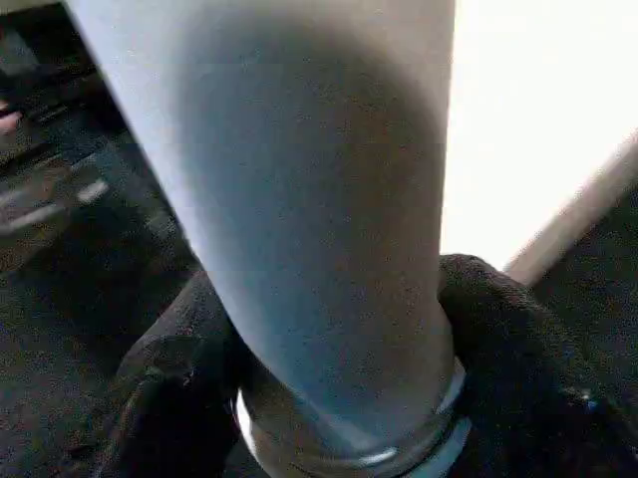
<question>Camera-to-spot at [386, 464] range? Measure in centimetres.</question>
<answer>7.8 centimeters</answer>
